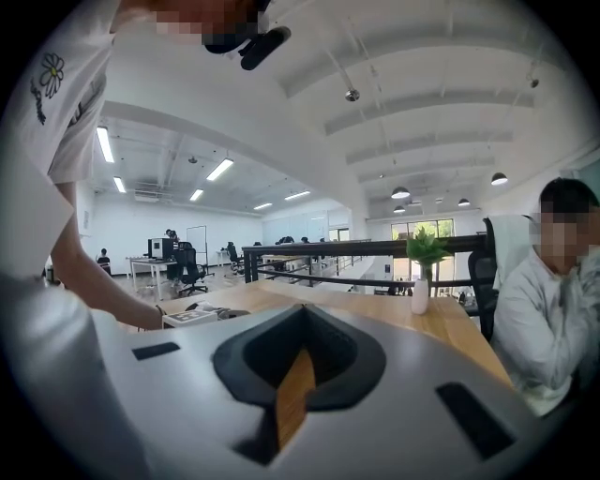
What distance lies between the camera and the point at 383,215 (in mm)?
6204

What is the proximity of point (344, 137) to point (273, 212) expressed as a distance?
422.1 centimetres

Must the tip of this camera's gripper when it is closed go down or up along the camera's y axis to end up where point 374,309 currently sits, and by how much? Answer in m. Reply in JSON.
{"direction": "down", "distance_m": 0.251}

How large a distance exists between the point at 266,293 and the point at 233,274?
4.375 m

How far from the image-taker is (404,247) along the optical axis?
2.138 ft

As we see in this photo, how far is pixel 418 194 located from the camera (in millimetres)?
5190

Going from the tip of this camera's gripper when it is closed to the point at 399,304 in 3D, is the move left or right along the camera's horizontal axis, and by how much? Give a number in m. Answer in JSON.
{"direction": "right", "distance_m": 0.412}

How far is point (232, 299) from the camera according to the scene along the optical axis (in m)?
0.638

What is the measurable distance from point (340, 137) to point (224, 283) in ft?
16.232

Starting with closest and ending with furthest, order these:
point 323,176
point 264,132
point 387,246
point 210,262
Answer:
point 387,246 → point 264,132 → point 323,176 → point 210,262

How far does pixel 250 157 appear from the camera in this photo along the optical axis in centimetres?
163.8

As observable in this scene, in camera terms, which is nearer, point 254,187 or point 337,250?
point 337,250

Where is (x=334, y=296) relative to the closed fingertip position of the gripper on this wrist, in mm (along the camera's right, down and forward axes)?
(156, 263, 566)

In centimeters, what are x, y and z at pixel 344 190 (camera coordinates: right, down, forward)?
(115.9, -126.6, 394.7)

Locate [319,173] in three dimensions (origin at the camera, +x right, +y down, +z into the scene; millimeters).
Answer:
(298, -1240, 2773)

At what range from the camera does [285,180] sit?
5.191 m

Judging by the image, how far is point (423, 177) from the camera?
14.758 ft

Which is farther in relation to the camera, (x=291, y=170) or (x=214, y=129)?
(x=291, y=170)

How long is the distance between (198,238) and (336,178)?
4545 mm

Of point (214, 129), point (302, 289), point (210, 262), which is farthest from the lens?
point (210, 262)

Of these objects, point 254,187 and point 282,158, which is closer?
point 282,158

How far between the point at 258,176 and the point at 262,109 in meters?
3.382

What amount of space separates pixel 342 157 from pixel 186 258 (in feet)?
15.634

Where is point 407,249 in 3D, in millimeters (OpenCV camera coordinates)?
(344, 53, 414)

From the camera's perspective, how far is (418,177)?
4585mm

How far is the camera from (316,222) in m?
5.723

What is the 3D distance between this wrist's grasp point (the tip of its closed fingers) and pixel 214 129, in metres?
1.676
